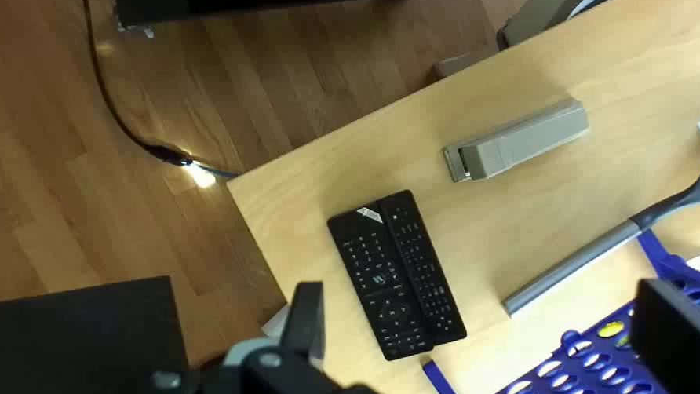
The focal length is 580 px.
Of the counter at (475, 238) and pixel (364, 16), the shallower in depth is the counter at (475, 238).
